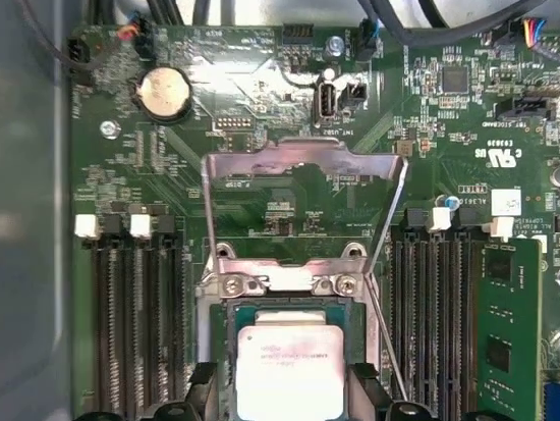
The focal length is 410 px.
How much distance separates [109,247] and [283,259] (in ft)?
0.231

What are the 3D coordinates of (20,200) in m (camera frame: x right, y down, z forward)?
(-0.088, -0.003, 0.132)

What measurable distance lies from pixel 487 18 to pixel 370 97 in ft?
0.182

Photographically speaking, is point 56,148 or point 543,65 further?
point 543,65

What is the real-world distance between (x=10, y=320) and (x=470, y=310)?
0.172 m

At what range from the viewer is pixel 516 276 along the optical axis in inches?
5.88

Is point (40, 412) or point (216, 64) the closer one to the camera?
point (40, 412)

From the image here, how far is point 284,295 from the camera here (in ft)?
0.544

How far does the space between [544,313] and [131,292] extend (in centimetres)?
17.6

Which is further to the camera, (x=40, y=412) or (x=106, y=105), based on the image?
(x=106, y=105)

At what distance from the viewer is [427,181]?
175 millimetres

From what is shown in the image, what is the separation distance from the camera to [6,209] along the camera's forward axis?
0.124 meters

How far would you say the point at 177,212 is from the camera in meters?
0.167

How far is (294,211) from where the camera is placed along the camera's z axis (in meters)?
0.170

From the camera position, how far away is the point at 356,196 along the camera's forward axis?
0.172 metres

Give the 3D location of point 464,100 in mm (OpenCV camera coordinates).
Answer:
(79, -47, 177)

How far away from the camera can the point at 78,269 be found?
0.162m

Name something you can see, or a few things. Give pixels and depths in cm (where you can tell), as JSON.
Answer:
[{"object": "cpu cover", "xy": [302, 155]}, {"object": "green board", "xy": [144, 175], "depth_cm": 16.6}]
